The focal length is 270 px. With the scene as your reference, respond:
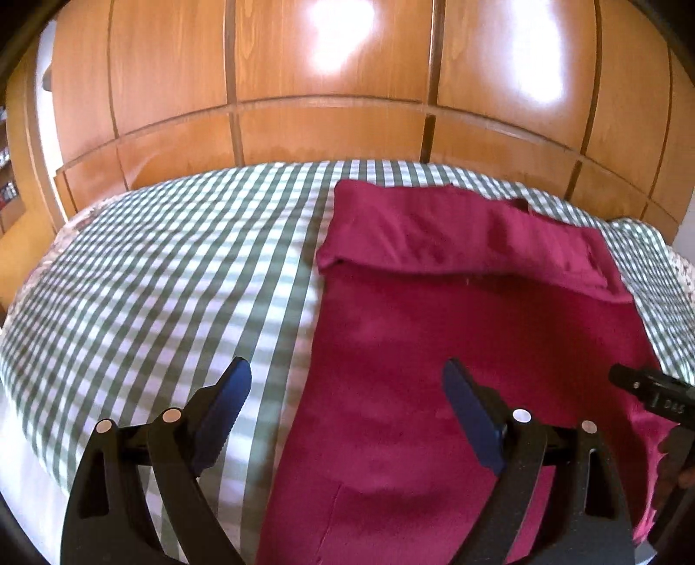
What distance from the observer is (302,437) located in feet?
0.44

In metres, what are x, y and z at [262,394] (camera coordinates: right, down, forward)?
(-0.055, 0.066, 0.164)

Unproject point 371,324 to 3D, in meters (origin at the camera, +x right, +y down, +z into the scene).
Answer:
(0.019, 0.023, 0.202)

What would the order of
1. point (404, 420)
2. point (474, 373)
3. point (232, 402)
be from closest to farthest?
point (232, 402) < point (404, 420) < point (474, 373)

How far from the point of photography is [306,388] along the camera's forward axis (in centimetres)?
16.3

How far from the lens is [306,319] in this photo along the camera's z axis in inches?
8.41

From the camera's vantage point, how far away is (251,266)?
0.26m

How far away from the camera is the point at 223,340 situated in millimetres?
193

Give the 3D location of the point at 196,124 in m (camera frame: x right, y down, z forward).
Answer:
(-0.324, -0.367, 0.431)

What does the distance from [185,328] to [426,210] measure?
0.28 meters

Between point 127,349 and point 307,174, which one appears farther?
point 307,174

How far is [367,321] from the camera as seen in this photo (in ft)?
0.67

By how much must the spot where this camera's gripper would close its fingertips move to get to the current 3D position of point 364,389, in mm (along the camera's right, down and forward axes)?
(11, 26, 33)

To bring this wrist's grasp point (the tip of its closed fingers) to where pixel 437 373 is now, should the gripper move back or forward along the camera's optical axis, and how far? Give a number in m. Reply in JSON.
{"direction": "forward", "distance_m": 0.042}

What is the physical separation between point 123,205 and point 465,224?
611mm

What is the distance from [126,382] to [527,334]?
33.7cm

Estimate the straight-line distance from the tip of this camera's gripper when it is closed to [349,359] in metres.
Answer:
0.05

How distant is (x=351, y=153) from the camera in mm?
489

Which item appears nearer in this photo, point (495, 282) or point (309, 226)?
point (495, 282)

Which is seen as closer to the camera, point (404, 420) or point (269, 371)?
point (404, 420)

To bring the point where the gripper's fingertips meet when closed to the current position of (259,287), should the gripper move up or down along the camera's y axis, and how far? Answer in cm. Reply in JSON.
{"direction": "up", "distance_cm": 4.1}

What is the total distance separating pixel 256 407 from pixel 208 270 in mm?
163

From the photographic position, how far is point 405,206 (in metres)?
0.30

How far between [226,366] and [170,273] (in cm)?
15.2

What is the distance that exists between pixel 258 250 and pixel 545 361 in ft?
0.97

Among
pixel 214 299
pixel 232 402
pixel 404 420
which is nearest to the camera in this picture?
pixel 232 402

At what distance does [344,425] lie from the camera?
0.471 ft
